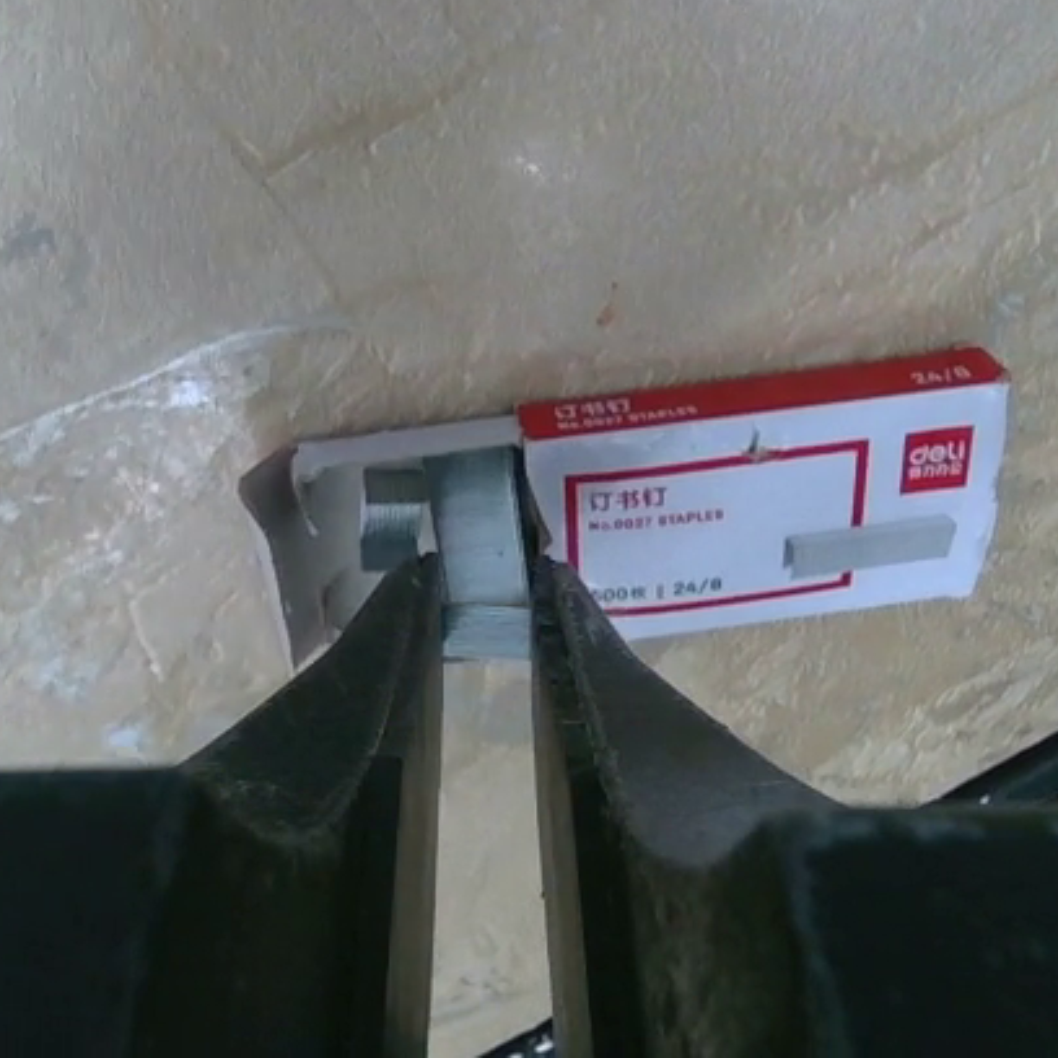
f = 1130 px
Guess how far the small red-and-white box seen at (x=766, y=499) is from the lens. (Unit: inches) about 6.2 inches
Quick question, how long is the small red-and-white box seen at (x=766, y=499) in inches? about 2.6 inches
